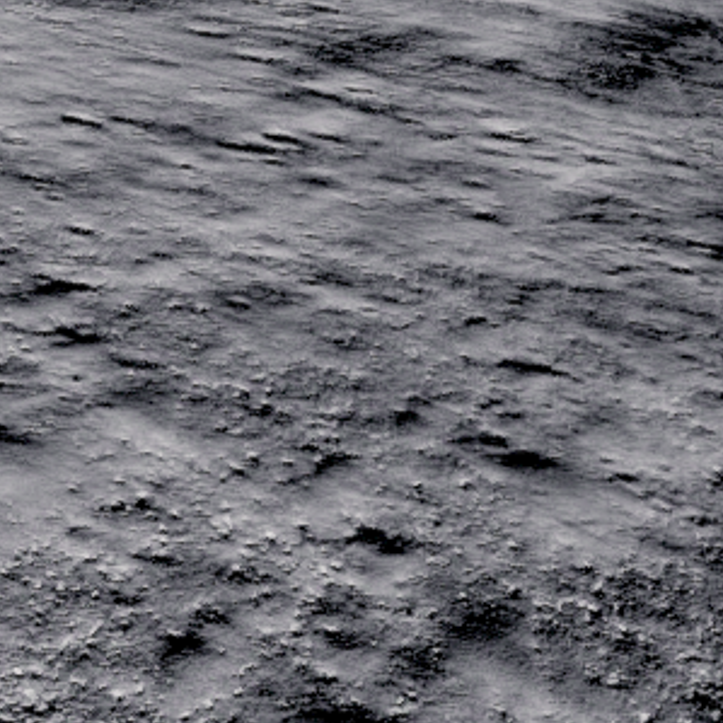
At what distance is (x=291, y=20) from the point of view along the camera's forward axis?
23.4m

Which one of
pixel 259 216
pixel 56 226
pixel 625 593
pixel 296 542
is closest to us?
pixel 296 542

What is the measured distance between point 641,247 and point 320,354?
8.10m

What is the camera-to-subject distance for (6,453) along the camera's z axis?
6.79 meters

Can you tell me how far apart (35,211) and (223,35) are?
483 inches

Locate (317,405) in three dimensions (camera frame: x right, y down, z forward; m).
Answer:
(-0.55, 0.49, 8.89)

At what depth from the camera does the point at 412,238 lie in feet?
43.4

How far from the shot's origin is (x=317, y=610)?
6.66 m

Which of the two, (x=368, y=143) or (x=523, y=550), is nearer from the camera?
(x=523, y=550)

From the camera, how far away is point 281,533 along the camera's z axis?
23.7 feet

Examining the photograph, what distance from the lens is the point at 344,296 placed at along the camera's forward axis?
11030mm

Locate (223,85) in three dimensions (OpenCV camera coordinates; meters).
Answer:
(-3.23, -6.33, 17.38)

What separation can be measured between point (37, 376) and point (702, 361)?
9483mm

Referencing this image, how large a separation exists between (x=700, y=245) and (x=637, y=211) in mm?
1383

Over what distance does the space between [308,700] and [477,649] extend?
1.69 meters

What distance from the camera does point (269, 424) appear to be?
838 centimetres

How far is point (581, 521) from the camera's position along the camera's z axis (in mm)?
8650

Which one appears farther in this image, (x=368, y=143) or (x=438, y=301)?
(x=368, y=143)

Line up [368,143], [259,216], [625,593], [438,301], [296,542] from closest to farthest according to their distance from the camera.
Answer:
[296,542]
[625,593]
[438,301]
[259,216]
[368,143]

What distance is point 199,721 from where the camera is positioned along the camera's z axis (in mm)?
5511

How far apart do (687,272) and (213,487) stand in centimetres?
1066

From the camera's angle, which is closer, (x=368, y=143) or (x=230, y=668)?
(x=230, y=668)

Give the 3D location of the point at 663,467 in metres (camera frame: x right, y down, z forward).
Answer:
(3.50, 1.26, 9.87)
